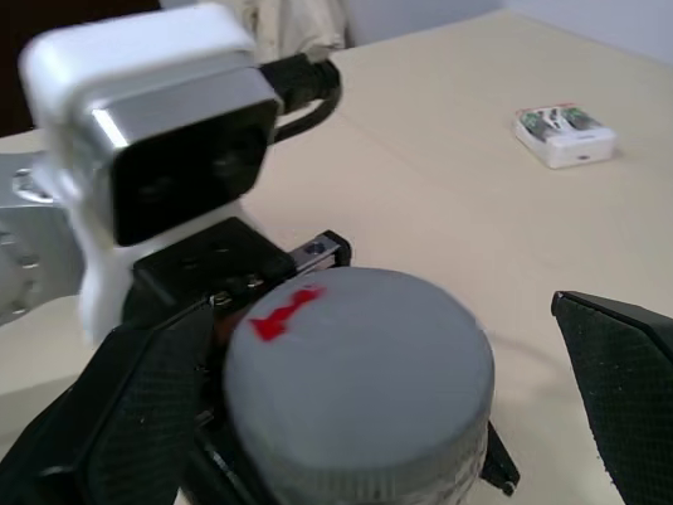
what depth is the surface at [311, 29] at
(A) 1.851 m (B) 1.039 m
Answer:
B
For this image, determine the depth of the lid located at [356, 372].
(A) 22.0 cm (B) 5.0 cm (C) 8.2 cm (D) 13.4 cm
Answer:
C
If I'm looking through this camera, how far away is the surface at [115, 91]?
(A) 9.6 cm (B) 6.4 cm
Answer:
A
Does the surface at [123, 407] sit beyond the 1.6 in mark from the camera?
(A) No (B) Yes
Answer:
B
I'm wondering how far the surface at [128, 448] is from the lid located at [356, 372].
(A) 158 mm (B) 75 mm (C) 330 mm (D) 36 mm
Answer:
D
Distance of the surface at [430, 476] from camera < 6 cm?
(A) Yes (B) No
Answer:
B
